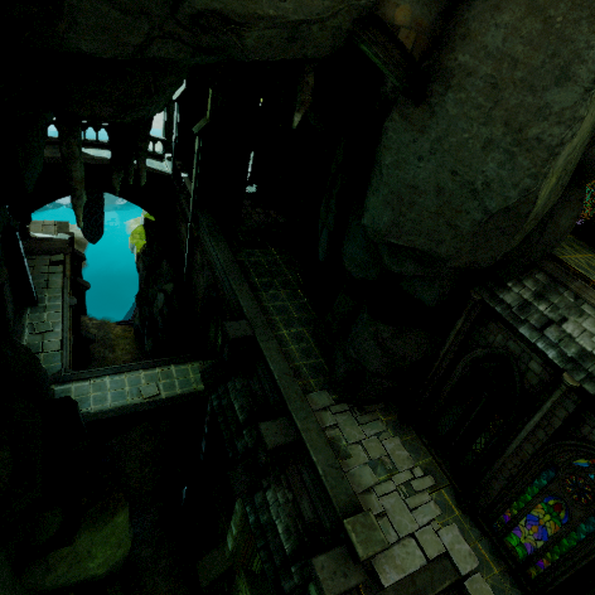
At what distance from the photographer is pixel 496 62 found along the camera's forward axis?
22.2 feet

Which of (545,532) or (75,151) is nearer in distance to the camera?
(75,151)

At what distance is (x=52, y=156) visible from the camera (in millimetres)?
24309

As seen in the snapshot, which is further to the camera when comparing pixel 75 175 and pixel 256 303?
pixel 256 303

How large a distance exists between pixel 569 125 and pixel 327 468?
1024 cm

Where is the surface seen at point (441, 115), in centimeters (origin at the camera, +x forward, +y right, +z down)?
(779, 295, -372)

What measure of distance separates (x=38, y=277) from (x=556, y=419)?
1131 inches

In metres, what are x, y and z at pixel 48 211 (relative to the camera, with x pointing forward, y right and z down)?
(45.03, -26.48, -9.42)

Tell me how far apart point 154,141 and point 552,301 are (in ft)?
89.8

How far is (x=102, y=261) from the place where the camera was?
3994cm

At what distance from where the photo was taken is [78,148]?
7.06 meters

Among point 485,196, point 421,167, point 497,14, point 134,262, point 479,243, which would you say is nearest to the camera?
point 497,14

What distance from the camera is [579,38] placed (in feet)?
20.0

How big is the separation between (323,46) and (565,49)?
13.5ft

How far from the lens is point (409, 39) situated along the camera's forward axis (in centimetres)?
698

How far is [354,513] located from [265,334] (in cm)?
691

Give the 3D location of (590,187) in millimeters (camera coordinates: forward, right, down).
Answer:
(25530, 19987, -7524)

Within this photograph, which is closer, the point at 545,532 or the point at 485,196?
the point at 485,196

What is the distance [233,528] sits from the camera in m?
15.9

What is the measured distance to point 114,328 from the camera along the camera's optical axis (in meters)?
32.5

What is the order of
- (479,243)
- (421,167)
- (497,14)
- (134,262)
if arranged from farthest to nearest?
(134,262) > (479,243) > (421,167) > (497,14)

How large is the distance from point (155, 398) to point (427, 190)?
1789cm

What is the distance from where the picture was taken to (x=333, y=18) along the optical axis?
613cm
